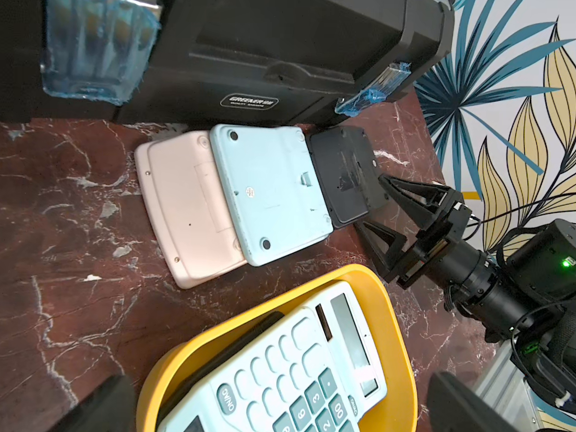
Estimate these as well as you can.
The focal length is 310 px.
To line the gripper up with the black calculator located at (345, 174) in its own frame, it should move 7.8 centimetres right and 4.1 centimetres down.
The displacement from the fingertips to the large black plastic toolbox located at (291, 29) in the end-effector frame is 0.9 centimetres right, 9.5 centimetres up and 17.2 centimetres forward.
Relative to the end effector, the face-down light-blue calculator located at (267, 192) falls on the left.
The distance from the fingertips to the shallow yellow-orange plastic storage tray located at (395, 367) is 26.7 centimetres.
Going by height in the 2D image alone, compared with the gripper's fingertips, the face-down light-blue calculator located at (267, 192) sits higher.
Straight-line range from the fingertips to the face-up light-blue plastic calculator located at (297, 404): 15.6 centimetres.
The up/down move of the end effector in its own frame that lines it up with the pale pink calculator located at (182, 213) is 2.8 centimetres down.
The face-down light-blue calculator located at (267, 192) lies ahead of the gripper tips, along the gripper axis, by 19.3 centimetres.
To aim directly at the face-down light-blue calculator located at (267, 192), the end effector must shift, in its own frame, down.
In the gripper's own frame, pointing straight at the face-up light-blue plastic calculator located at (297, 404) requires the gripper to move down.
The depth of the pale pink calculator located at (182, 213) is 25.3 centimetres.
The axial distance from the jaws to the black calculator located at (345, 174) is 28.1 centimetres.
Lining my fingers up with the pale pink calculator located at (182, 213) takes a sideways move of 7.9 centimetres left.
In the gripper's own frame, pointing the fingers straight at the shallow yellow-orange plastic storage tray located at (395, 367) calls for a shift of 11.8 centimetres right and 18.6 centimetres down.
